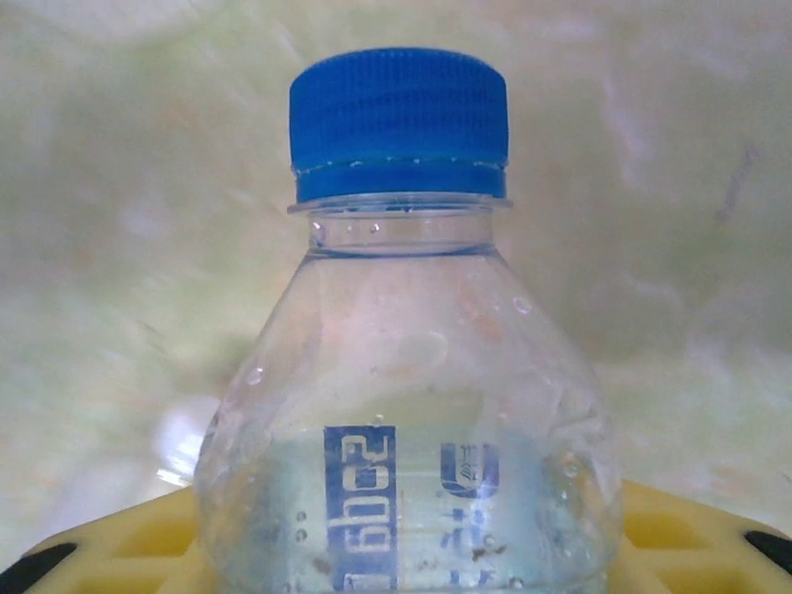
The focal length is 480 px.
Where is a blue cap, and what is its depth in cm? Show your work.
Pixel: (389, 118)
Opposite edges: (396, 48), (400, 190)
Apparent size = sqrt((400 - 396)^2 + (190 - 48)^2) = 142 px
Actual size: about 1.9 cm
Depth = focal length * actual size / apparent size = 480 * 1.9 / 142 = 6.4 cm
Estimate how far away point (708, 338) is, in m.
0.157
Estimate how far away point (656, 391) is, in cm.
16.1
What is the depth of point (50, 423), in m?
0.258
